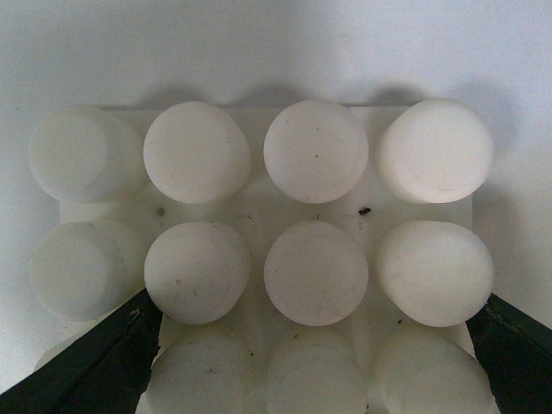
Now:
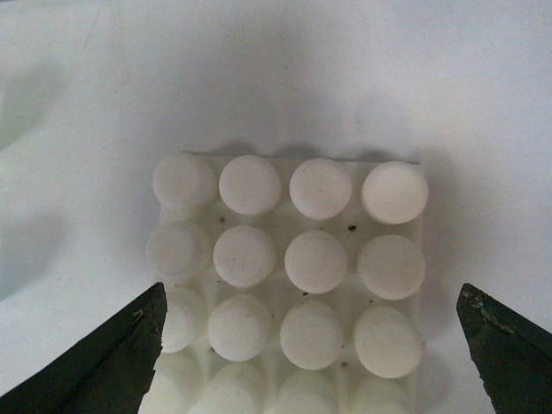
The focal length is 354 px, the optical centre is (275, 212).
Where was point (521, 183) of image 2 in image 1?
out of view
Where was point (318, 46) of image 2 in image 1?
out of view
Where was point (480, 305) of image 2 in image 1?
on the gripper
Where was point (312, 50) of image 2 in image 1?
out of view
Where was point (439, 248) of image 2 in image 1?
[494, 232]
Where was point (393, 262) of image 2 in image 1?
[445, 269]
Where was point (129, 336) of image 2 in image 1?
on the gripper
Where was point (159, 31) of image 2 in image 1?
out of view
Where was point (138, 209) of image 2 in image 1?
[27, 203]
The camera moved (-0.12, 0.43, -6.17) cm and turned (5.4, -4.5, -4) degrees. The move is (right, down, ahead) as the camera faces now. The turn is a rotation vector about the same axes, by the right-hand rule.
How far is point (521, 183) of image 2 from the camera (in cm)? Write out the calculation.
Same point in image 1: out of view, so can't triangulate
Depth by eye ≈ 16.0 cm
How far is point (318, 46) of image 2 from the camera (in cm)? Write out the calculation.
Same point in image 1: out of view, so can't triangulate
Depth by eye ≈ 17.7 cm
